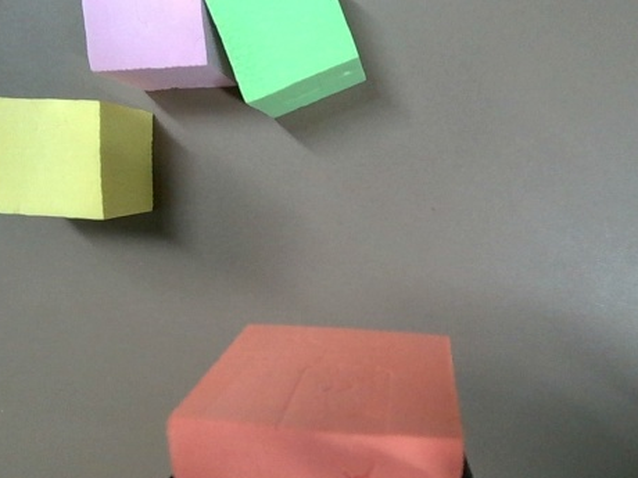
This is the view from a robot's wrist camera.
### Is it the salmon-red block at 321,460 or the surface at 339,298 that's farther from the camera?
The surface at 339,298 lies farther out.

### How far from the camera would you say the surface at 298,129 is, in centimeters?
The surface at 298,129 sits about 33.2 cm away.

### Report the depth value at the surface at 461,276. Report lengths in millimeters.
About 331 mm.

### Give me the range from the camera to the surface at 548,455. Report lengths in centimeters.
About 33.9 cm from the camera.

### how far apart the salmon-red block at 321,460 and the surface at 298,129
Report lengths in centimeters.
approx 25.0 cm

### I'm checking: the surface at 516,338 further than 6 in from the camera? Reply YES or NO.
YES

